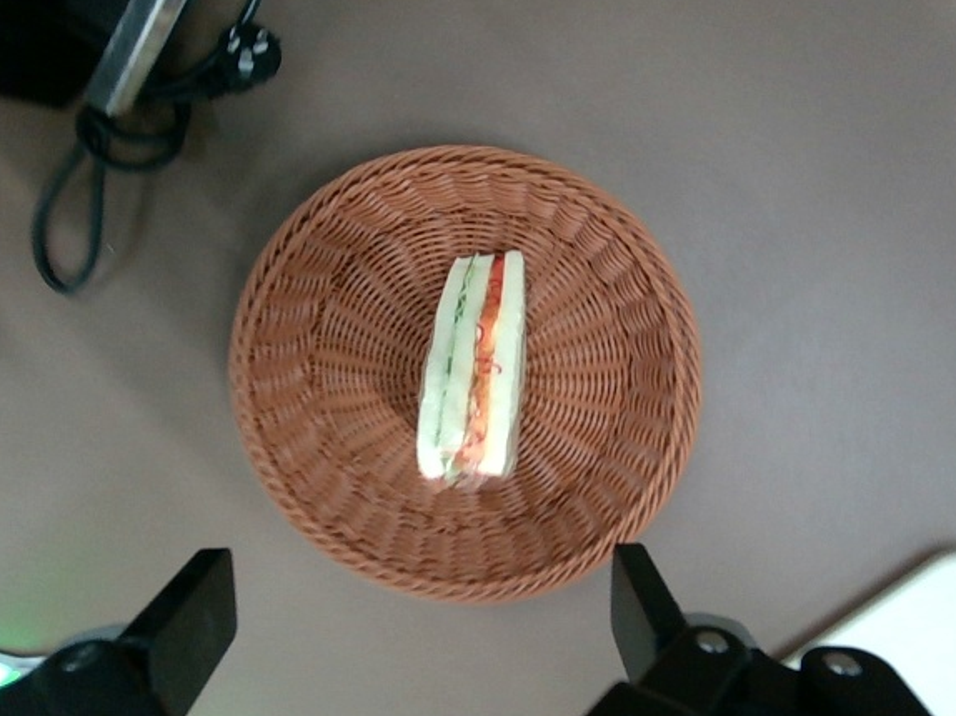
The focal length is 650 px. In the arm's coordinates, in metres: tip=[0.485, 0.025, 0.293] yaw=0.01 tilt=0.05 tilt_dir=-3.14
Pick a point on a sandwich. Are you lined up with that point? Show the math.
Sandwich: pixel (470, 368)
Spot straight below the gripper: (498, 379)
Gap right in the image ≈ -0.016 m
Gap up in the image ≈ 0.005 m
Image right, in the arm's axes = (cos(yaw), sin(yaw)) = (cos(0.01), sin(0.01)) = (1.000, 0.010)
Image up, in the arm's axes = (-sin(yaw), cos(yaw)) = (-0.010, 1.000)
Move = gap right × image right + gap up × image up = -0.016 × (1.000, 0.010) + 0.005 × (-0.010, 1.000) = (-0.016, 0.005) m
Goal = tip + move = (0.485, 0.025) + (-0.016, 0.005) = (0.469, 0.030) m
Length of the move = √((-0.016)² + 0.005²) = 0.017 m
Lined up (within 0.02 m)? 0.017 < 0.02, so yes
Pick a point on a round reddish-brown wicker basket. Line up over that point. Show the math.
Round reddish-brown wicker basket: pixel (327, 485)
Spot straight below the gripper: (498, 379)
Gap right in the image ≈ -0.124 m
Gap up in the image ≈ -0.091 m
Image right, in the arm's axes = (cos(yaw), sin(yaw)) = (cos(0.01), sin(0.01)) = (1.000, 0.010)
Image up, in the arm's axes = (-sin(yaw), cos(yaw)) = (-0.010, 1.000)
Move = gap right × image right + gap up × image up = -0.124 × (1.000, 0.010) + (-0.091) × (-0.010, 1.000) = (-0.123, -0.092) m
Goal = tip + move = (0.485, 0.025) + (-0.123, -0.092) = (0.362, -0.067) m
Length of the move = √((-0.123)² + (-0.092)²) = 0.154 m
Lined up to begin with (within 0.02 m)? 0.154 ≥ 0.02, so no
